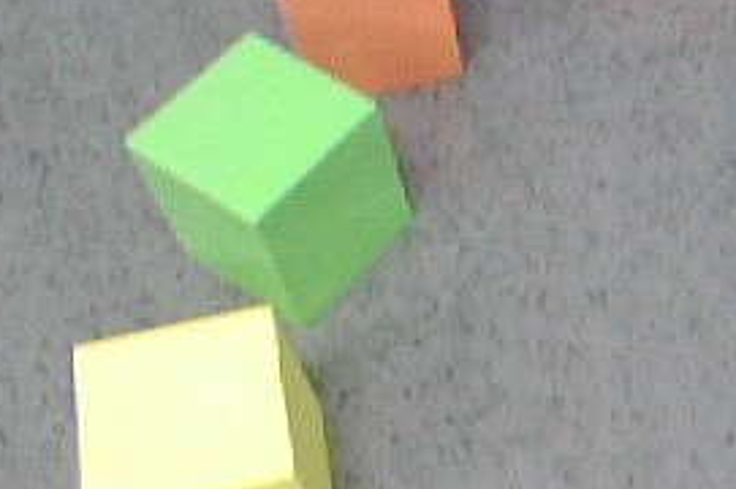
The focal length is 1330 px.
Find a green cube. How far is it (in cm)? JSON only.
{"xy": [270, 164], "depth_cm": 42.7}
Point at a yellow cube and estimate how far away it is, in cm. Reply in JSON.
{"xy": [202, 430], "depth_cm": 38.0}
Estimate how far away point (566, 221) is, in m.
0.485
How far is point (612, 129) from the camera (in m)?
0.506
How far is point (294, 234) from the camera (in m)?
0.435
